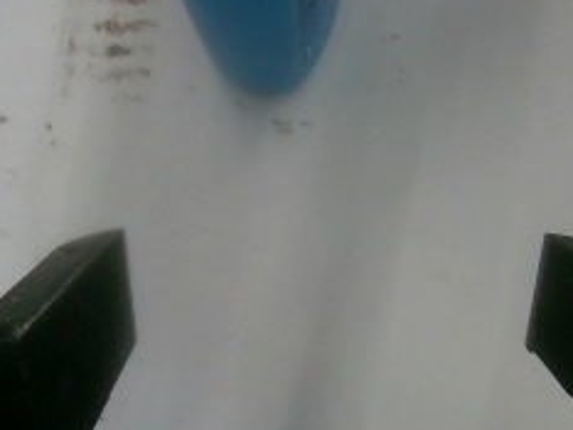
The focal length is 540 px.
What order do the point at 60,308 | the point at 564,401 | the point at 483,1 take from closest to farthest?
the point at 60,308, the point at 564,401, the point at 483,1

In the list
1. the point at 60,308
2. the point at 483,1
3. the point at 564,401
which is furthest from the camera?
the point at 483,1

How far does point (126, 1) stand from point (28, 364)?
210 mm

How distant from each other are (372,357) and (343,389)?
0.058ft

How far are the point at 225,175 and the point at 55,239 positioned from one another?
0.079 meters

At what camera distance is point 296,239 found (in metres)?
0.224

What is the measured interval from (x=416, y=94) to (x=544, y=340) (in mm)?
151

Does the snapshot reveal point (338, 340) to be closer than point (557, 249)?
No

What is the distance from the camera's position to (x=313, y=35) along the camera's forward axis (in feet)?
0.663

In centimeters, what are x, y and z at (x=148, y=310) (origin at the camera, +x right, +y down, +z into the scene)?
(-5.8, 4.1, 22.3)

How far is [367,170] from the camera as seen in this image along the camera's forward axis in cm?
22.6

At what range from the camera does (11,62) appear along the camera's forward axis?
23.9 cm

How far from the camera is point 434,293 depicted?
0.716ft

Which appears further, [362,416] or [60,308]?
[362,416]

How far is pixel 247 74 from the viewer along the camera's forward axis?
20.7cm

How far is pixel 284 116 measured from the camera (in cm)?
23.0

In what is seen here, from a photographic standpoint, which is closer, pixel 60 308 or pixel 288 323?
pixel 60 308

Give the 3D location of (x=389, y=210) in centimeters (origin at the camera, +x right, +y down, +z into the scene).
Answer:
(4.3, -0.2, 22.3)

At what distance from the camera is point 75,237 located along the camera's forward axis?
22.8 cm

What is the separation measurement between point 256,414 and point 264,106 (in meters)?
0.129

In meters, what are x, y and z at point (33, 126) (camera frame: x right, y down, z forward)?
(-0.112, -0.039, 0.235)

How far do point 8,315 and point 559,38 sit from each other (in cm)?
23.6

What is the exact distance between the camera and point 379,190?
0.224 m
